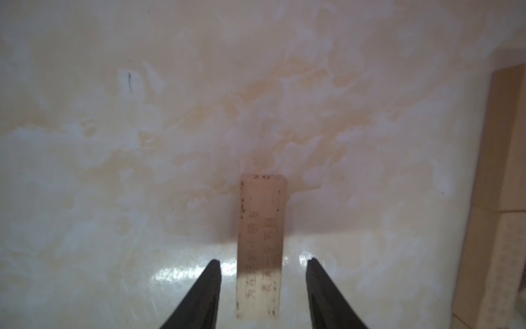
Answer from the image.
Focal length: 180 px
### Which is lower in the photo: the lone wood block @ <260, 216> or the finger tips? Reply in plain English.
The finger tips are lower in the photo.

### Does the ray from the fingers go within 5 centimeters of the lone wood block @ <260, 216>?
Yes.

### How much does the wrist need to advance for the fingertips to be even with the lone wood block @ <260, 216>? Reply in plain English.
The forward distance from the fingertips along the gripper's pointing direction to the lone wood block @ <260, 216> is 1.2 centimeters.

